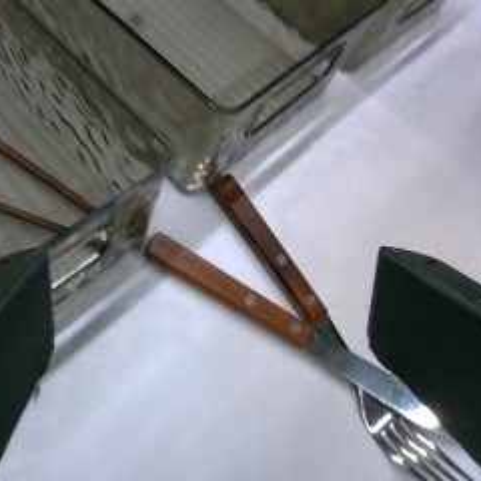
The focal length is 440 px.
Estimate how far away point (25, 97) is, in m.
0.262
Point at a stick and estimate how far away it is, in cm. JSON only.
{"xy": [33, 167], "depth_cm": 24.3}
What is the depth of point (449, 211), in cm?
29.3
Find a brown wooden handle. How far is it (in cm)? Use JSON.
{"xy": [171, 255], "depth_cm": 23.3}
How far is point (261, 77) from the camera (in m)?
0.309
